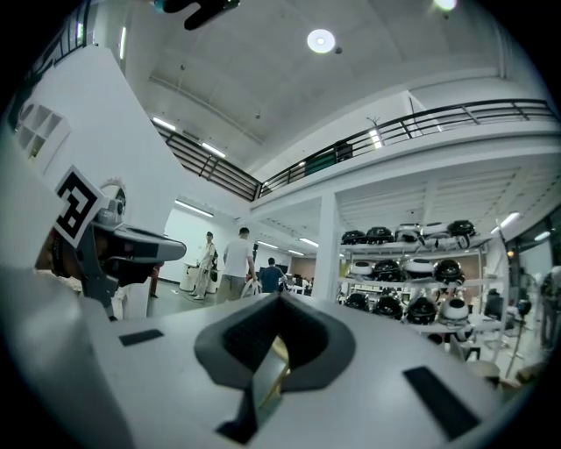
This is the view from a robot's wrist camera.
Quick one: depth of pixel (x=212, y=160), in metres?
3.161 metres.
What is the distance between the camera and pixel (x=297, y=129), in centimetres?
349.8 centimetres.
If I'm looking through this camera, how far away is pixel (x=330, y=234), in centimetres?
167.6 centimetres.
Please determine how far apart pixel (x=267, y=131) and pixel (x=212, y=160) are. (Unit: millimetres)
2498 millimetres.
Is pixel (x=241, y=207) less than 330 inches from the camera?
Yes.
